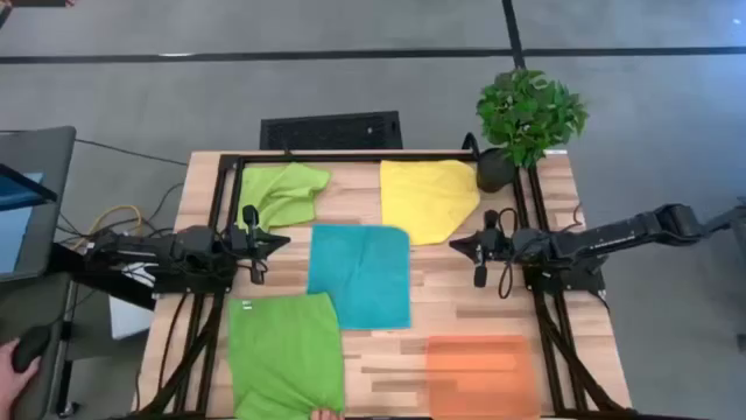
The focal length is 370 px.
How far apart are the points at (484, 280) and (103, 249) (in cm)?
88.5
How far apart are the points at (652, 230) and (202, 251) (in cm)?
93.5
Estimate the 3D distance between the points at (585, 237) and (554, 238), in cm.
6.4
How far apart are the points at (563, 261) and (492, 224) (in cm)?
17.8
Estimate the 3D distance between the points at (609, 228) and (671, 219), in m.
0.125
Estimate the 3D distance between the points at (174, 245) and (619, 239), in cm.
98.3
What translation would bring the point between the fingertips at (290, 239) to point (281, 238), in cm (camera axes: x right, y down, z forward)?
-2.0, -0.3, -0.9
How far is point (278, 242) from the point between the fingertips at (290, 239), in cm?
3.1
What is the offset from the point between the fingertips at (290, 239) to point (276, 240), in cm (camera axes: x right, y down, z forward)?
-3.4, 0.3, 0.2
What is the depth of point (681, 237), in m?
0.765
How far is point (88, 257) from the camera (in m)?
0.892
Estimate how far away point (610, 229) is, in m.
0.803
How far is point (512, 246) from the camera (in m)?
0.878
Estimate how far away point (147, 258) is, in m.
0.908
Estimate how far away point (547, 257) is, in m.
0.828
